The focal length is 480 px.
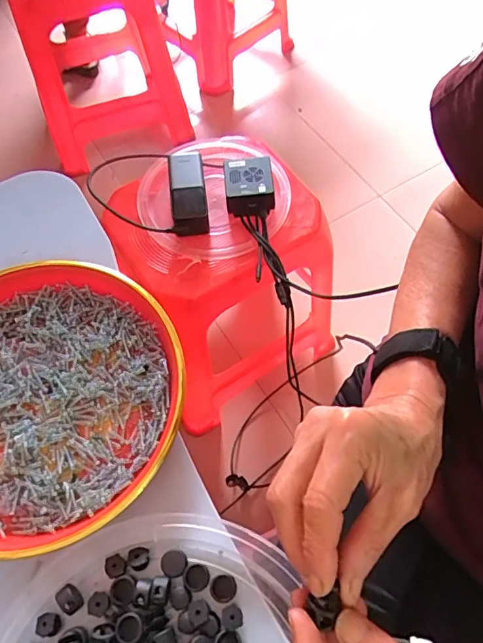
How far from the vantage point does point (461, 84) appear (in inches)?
11.43

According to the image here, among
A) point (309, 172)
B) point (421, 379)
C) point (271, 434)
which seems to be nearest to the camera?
point (421, 379)

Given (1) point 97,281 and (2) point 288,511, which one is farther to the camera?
(1) point 97,281

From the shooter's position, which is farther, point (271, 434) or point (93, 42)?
point (93, 42)

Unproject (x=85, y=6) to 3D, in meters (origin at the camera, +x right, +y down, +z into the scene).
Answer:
(-0.371, -0.749, 1.130)

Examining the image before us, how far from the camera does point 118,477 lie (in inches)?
13.41

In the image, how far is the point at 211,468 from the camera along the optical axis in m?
1.03

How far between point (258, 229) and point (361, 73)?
4.862 feet

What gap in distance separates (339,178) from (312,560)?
162.2cm

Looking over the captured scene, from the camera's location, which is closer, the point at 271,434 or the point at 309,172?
the point at 271,434

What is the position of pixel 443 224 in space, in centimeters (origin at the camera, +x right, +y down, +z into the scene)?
(15.8, -7.6, 37.2)

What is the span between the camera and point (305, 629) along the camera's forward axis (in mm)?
219

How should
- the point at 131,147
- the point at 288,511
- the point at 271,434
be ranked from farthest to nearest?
1. the point at 131,147
2. the point at 271,434
3. the point at 288,511

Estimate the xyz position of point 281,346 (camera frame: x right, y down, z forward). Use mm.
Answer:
(81, 51, 967)

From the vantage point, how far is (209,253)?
723 mm

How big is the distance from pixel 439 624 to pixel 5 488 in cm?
33.5

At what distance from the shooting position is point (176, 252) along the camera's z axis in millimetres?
728

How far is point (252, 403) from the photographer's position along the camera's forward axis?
106.4 centimetres

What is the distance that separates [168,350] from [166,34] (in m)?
1.42

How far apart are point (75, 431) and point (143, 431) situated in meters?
0.05

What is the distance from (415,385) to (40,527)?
26.9cm

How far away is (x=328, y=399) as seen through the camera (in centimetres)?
110.6

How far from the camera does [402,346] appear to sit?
0.32 m
